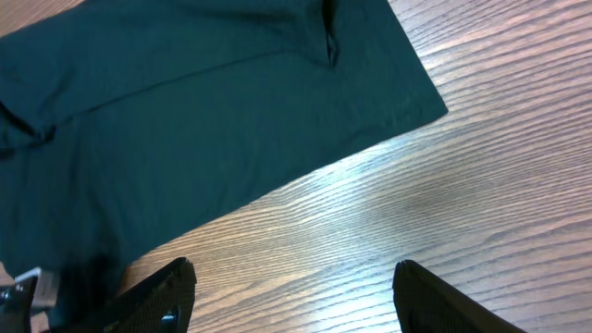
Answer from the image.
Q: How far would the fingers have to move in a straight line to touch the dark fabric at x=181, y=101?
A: 28.8 centimetres
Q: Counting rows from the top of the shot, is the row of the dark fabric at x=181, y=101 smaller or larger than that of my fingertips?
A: smaller
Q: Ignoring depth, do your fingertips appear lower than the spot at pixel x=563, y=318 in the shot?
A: no
